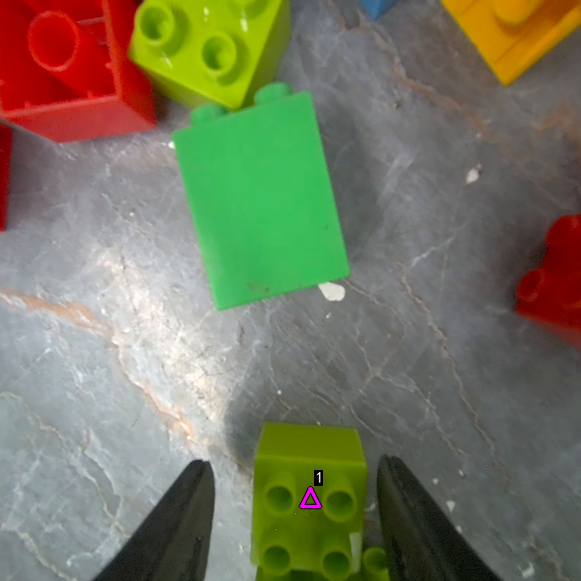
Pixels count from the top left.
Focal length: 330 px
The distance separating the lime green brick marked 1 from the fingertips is 0.3 inches.
